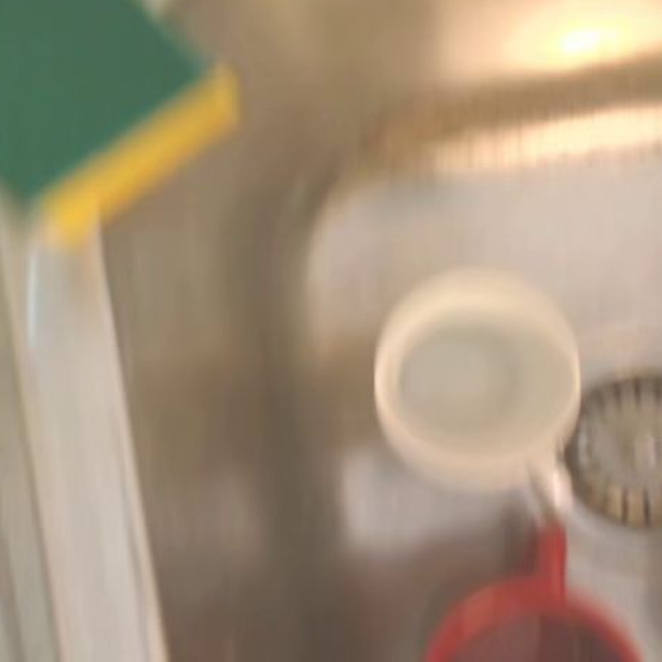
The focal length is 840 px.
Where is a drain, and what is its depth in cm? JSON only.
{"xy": [647, 457], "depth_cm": 41.9}
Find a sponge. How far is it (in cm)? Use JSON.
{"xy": [89, 100], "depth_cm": 18.7}
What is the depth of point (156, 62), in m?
0.185
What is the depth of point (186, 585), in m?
0.416
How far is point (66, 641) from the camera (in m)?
0.417
